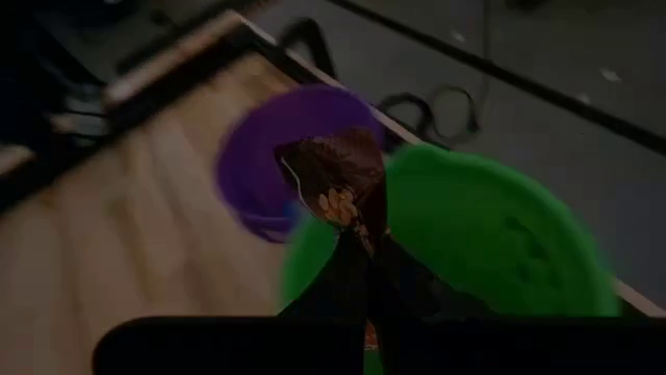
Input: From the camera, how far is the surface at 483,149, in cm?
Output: 135 cm
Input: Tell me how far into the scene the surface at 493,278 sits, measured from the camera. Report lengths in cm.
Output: 23 cm
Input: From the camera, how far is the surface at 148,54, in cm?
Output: 257 cm
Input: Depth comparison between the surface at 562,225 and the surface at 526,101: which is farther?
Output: The surface at 526,101
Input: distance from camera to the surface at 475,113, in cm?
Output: 146 cm
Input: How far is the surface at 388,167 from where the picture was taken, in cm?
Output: 22 cm
